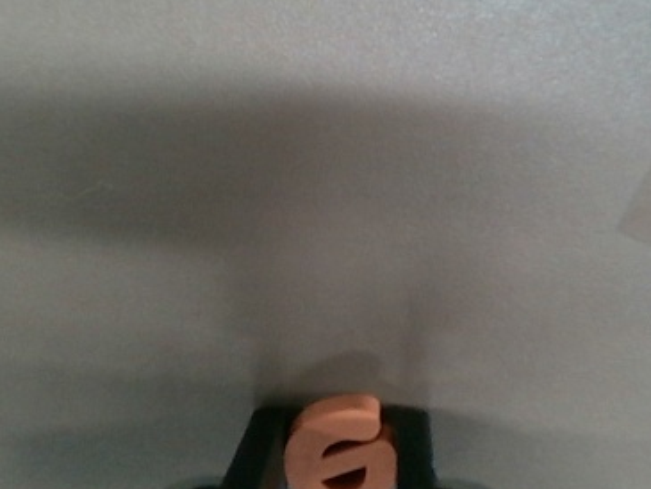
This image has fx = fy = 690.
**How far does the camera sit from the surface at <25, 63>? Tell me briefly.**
The camera depth at the surface at <25, 63> is 0.143 m.

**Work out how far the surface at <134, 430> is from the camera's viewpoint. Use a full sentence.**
The camera is separated from the surface at <134, 430> by 0.162 m.

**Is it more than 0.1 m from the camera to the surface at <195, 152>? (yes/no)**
yes

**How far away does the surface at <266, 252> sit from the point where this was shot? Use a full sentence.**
The photo places the surface at <266, 252> at a depth of 0.149 m.

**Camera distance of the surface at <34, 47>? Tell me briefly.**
The surface at <34, 47> sits 0.142 m from the camera.

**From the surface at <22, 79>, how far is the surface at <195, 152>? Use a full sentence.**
distance from the surface at <22, 79> to the surface at <195, 152> is roughly 0.037 m

